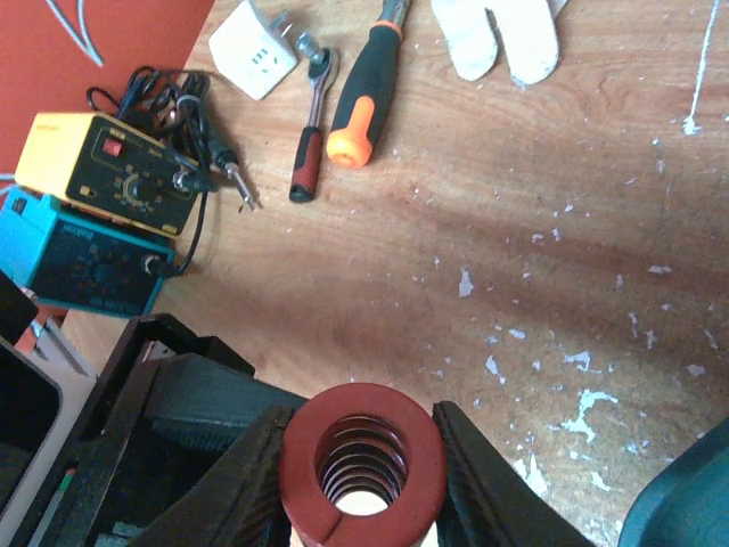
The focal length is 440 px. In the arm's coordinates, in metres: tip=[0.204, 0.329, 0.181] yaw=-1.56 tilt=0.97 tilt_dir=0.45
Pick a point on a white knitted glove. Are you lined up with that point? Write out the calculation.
White knitted glove: at (525, 22)
Spot straight below the gripper: (365, 423)
Error right in the image ~ 0.032 m
Error up in the image ~ 0.243 m
Image right, in the arm's axes = (cos(yaw), sin(yaw)) = (cos(-1.56), sin(-1.56)) = (0.011, -1.000)
Image up, in the arm's axes = (-sin(yaw), cos(yaw)) = (1.000, 0.011)
Move = error right * image right + error up * image up = 0.032 * (0.011, -1.000) + 0.243 * (1.000, 0.011) = (0.243, -0.029) m
Goal = tip + move = (0.204, 0.329) + (0.243, -0.029) = (0.447, 0.300) m
Distance to move = sqrt(0.243**2 + (-0.029)**2) = 0.245 m
Lined up (within 0.02 m)? 0.245 >= 0.02, so no
